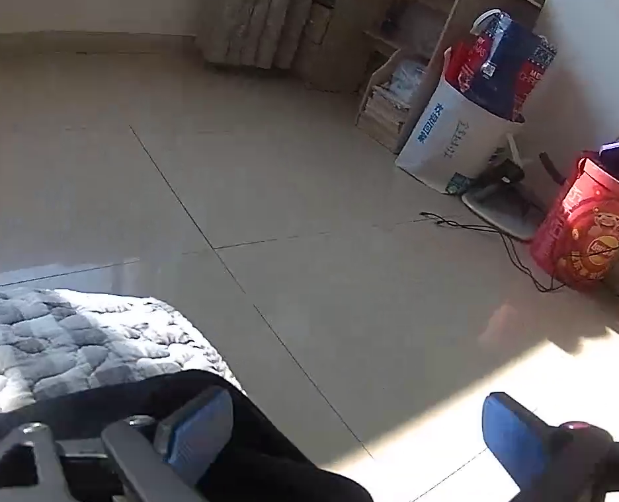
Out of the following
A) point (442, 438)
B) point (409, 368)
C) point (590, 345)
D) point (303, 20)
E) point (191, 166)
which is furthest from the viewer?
point (303, 20)

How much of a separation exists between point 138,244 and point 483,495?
0.770 meters

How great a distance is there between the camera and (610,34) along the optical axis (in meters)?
1.229

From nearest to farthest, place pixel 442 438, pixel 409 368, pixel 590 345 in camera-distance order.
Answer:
pixel 442 438
pixel 409 368
pixel 590 345

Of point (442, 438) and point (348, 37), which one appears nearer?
point (442, 438)

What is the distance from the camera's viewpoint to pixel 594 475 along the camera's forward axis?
0.211 ft

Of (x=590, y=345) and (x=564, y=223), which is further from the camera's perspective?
(x=564, y=223)

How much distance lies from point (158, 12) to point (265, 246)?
1394mm

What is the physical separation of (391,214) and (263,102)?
2.507 feet

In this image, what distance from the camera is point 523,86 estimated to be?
1339 mm

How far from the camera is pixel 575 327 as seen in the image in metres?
1.115

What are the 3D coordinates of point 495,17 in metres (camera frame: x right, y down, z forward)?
(0.528, -0.699, 1.258)

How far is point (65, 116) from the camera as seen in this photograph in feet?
4.283

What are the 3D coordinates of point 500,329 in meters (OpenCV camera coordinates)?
(0.422, 0.172, 1.021)

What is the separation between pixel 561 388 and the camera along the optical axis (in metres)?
0.904

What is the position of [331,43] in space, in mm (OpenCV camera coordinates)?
(81, -894, 1980)

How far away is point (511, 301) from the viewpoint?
112.9cm

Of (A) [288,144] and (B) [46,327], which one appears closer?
(B) [46,327]

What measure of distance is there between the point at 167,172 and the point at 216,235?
10.96 inches

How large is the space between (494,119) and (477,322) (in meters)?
0.679

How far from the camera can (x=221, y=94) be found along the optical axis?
5.721 feet

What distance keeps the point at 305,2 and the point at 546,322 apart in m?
1.572

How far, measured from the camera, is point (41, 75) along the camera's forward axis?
150.6 centimetres
